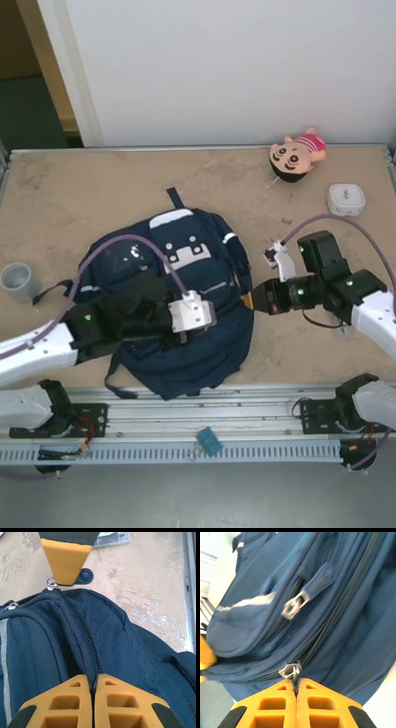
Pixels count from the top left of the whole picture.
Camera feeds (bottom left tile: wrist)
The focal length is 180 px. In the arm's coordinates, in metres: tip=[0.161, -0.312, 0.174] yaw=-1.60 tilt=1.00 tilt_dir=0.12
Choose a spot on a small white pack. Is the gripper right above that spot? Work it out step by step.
Small white pack: at (113, 537)
Spot straight below the gripper: (123, 707)
Offset right in the picture ≈ 0.009 m, after correcting for the viewing angle (in raw pixels, the point is left of the landing spot)
Offset up in the picture ≈ 0.317 m
Picture right, in the arm's axes = (cos(yaw), sin(yaw)) = (cos(-1.60), sin(-1.60)) = (-0.029, -1.000)
Picture up, in the arm's axes = (-sin(yaw), cos(yaw)) = (1.000, -0.029)
Move = offset right · picture right + offset up · picture up = 0.009 · (-0.029, -1.000) + 0.317 · (1.000, -0.029) = (0.317, -0.018) m
Goal = tip + move = (0.161, -0.312) + (0.317, -0.018) = (0.478, -0.330) m
Distance to move = √(0.317² + (-0.018)²) = 0.318 m
Lined up (within 0.02 m)? 0.318 ≥ 0.02, so no
